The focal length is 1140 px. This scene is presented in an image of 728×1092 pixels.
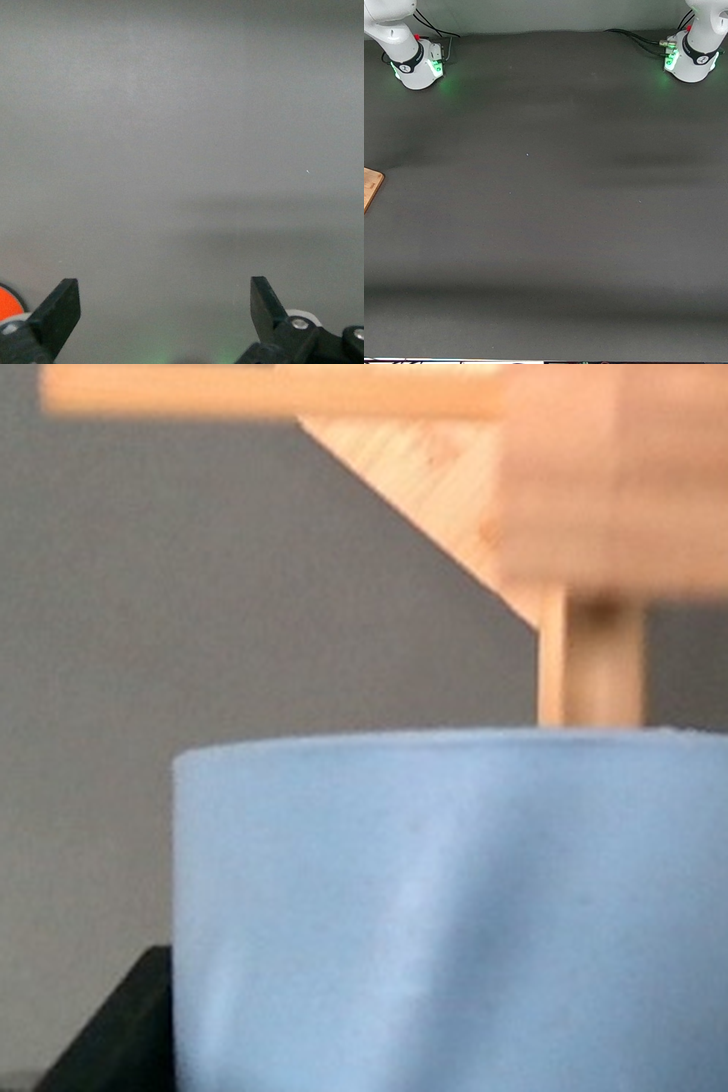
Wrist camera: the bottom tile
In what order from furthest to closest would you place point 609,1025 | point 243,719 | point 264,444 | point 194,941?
point 243,719 → point 264,444 → point 194,941 → point 609,1025

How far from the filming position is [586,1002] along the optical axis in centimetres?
11.0

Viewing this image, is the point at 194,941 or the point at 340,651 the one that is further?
the point at 340,651

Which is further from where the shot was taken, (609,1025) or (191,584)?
(191,584)

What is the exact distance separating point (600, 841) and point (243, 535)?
1.209 ft

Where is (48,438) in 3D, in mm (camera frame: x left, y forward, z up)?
(123, 459, 115)

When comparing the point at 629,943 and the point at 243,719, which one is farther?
the point at 243,719

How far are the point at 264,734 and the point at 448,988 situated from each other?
380mm

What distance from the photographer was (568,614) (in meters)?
0.13

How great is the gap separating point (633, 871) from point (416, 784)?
0.077 ft

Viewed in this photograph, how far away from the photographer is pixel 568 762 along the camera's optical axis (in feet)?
0.36

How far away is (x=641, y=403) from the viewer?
0.10 metres

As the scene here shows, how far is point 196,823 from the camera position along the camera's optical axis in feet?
0.42

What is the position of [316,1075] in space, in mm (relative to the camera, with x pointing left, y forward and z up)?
(4, 115, -33)

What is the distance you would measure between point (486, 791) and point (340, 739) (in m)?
0.01

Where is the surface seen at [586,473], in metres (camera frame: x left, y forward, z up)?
(-0.021, 0.103, 0.024)

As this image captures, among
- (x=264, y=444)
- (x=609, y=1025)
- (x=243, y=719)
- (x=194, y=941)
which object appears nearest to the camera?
(x=609, y=1025)

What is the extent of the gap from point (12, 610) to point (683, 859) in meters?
0.41

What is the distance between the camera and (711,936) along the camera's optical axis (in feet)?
0.39

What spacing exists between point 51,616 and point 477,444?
7.42 inches

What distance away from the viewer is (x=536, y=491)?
104 millimetres

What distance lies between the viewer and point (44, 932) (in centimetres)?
52.7

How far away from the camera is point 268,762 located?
11.8 centimetres
